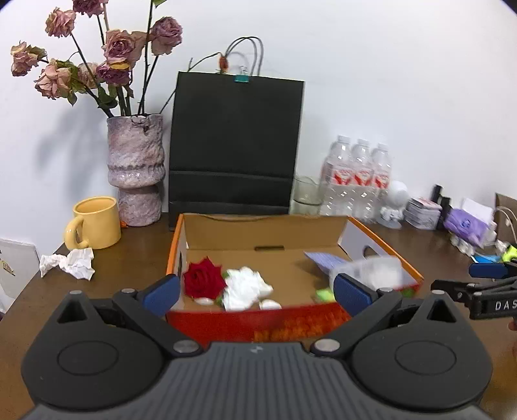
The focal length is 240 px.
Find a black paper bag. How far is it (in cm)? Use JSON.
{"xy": [234, 145], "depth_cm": 45.3}
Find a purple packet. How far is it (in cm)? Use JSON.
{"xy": [326, 260], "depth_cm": 38.2}
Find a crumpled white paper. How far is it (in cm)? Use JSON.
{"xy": [69, 263], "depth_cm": 30.7}
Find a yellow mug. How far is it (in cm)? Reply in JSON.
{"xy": [95, 223], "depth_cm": 36.8}
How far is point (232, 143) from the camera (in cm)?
45.2
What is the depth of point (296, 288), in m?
0.36
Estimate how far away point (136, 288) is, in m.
0.31
